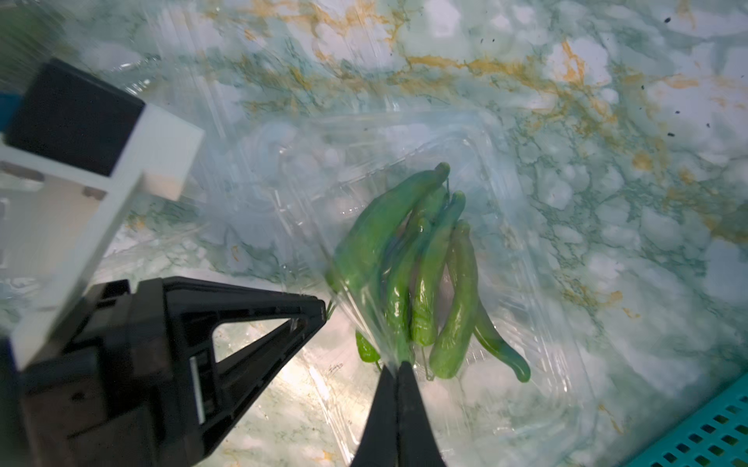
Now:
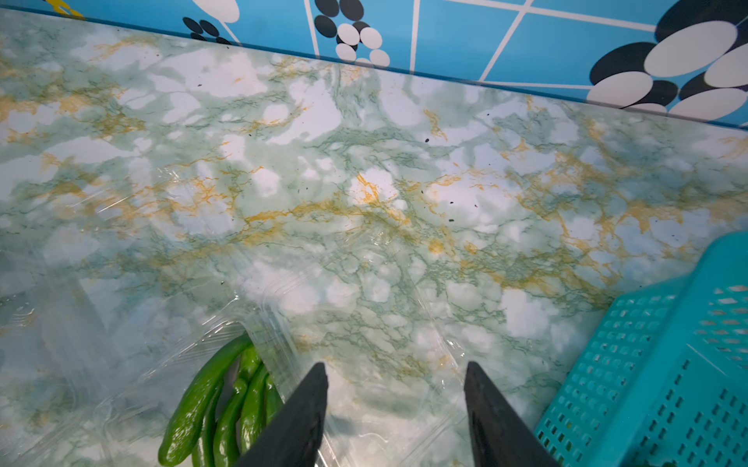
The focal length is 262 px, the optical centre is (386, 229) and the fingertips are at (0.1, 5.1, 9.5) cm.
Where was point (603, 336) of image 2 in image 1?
out of view
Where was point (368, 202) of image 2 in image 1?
[569, 81]
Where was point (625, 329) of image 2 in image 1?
out of view
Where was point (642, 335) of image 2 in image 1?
out of view
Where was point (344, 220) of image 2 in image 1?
[532, 95]
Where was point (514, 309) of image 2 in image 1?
[719, 264]
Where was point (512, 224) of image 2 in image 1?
[746, 162]
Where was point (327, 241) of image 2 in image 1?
[505, 116]
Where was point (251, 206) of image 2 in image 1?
[416, 44]
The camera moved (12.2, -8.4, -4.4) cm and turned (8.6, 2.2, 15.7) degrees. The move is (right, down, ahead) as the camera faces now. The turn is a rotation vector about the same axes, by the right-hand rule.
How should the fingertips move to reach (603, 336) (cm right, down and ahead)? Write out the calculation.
In image 1: out of view, so can't triangulate
Estimated depth: about 22.5 cm
Right of the camera: about 18.7 cm
Down from the camera: about 8.6 cm
Offset = (right, down, depth) - fingertips = (18.7, 8.6, 22.5) - (0.1, 5.1, 9.5) = (18.6, 3.5, 13.0) cm
Between the fingers? no
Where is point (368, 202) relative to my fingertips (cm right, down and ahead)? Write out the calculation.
In image 1: (569, 81)
Lens distortion: small
Corrected for the turn = (569, 81) rotated by (-8.6, -2.2, -15.7) degrees = (504, 94)
Disparity in x = 504 - 368 = 136 px
Pixels from centre = 504 - 386 = 118 px
Depth = (focal length * move right - pixels from centre * move ahead) / disparity = (262 * 12.2 - 118 * (-4.4)) / 136 = (3196.4 - (-519.2)) / 136 = 3715.6 / 136 = 27.3 cm
Right of the camera: about -1.9 cm
Down from the camera: about -2.6 cm
Offset = (right, down, depth) - fingertips = (-1.9, -2.6, 27.3) - (0.1, 5.1, 9.5) = (-2.0, -7.7, 17.8) cm
Between the fingers? no
